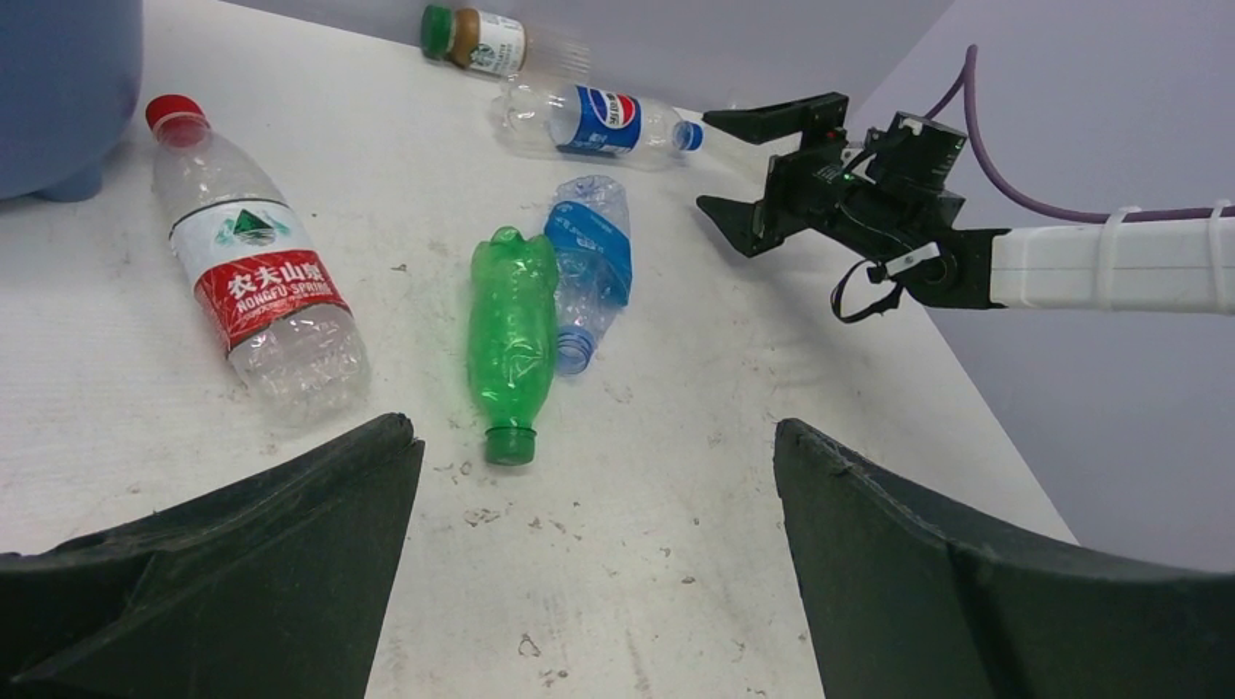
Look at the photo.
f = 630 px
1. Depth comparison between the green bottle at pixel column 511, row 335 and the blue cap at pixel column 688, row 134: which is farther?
The blue cap
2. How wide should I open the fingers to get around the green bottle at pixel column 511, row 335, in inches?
2.2 in
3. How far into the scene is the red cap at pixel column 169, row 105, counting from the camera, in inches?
15.2 in
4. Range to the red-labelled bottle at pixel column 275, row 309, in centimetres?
33.9 cm
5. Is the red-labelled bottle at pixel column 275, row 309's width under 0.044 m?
Nope
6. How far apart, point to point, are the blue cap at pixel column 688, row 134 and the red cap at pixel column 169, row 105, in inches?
18.1 in
